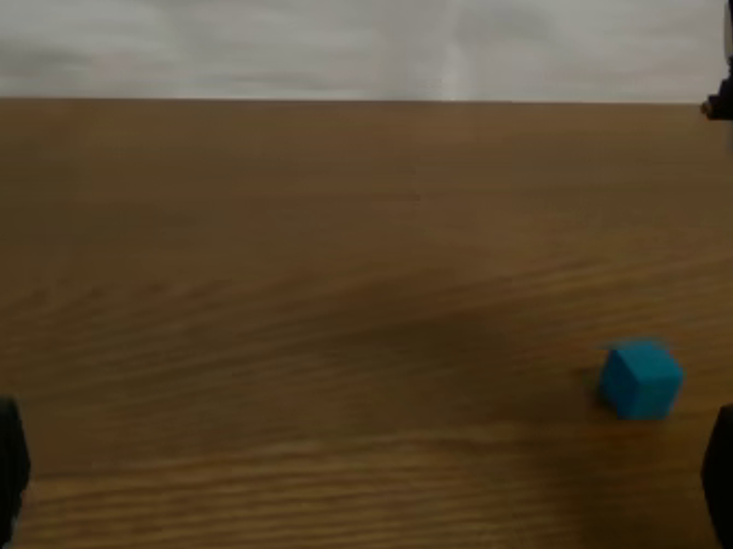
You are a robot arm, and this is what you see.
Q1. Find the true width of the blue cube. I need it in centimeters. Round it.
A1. 4

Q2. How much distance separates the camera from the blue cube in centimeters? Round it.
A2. 34

